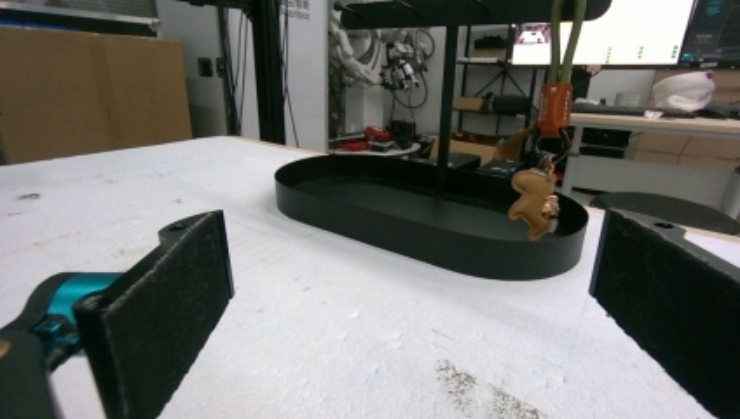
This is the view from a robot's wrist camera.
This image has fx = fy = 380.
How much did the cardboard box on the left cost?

Can't tell from the photo.

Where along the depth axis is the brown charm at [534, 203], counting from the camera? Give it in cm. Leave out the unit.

27.0

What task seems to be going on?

Handling a hanging keychain or strap at a stand

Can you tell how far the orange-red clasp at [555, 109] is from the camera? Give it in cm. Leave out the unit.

25.6

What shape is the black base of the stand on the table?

It is a long oval with rounded ends and a raised rim.

